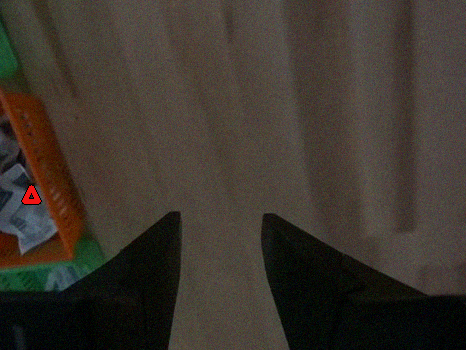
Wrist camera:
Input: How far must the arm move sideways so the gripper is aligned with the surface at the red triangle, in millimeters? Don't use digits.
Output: left by one hundred fifty-five millimetres
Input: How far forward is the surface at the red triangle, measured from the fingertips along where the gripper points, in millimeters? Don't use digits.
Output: one hundred fifty-three millimetres
